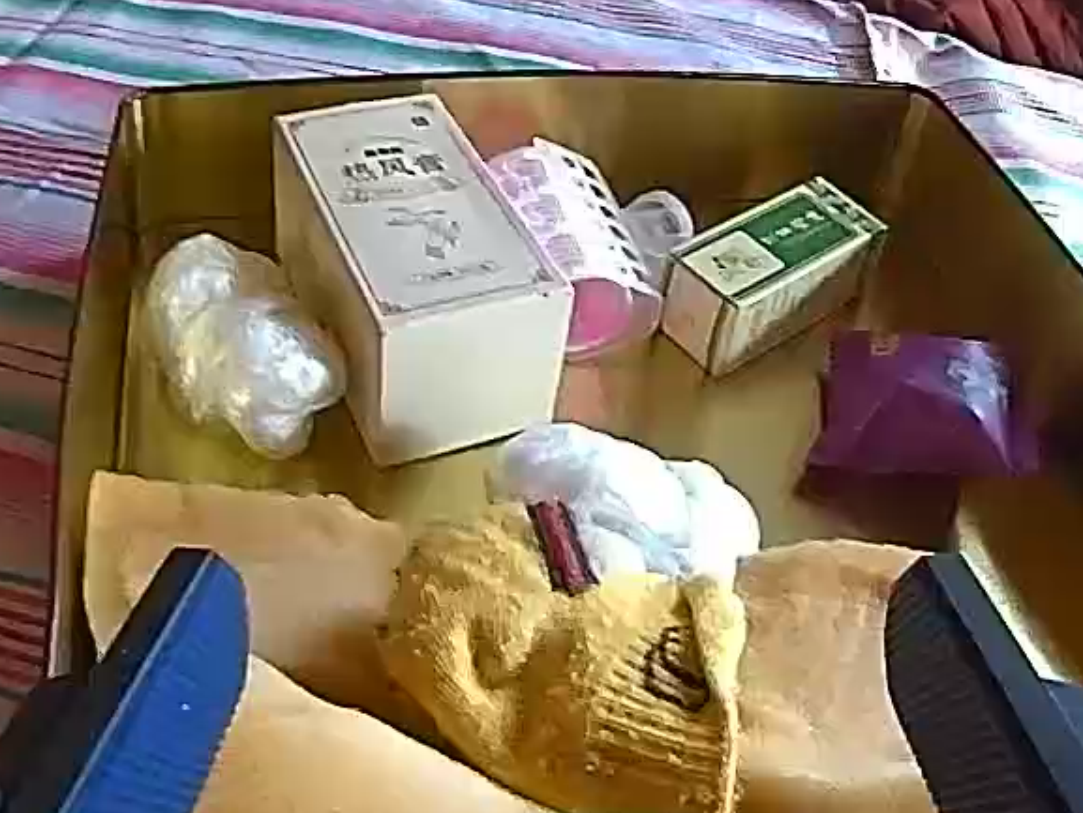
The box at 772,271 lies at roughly 34 cm from the camera.
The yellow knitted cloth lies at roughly 18 cm from the camera.
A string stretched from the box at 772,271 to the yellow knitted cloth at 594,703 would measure 18 cm.
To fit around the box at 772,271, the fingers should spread 4 cm.
